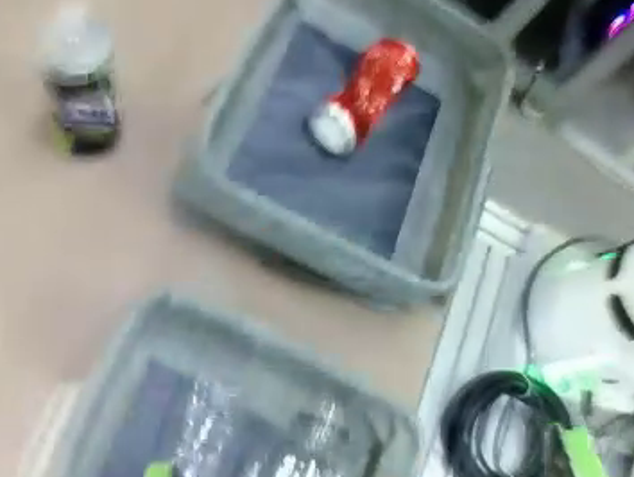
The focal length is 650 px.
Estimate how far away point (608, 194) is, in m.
1.939
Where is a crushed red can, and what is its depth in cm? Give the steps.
Position in the image: (341, 124)
Edges: (349, 82), (385, 111)
Apparent size = sqrt((385 - 349)**2 + (111 - 82)**2) = 46 px
True size ~ 4.1 cm
Distance = focal length * true size / apparent size = 650 * 4.1 / 46 = 57.9 cm
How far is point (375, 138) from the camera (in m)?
0.589
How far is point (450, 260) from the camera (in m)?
0.501
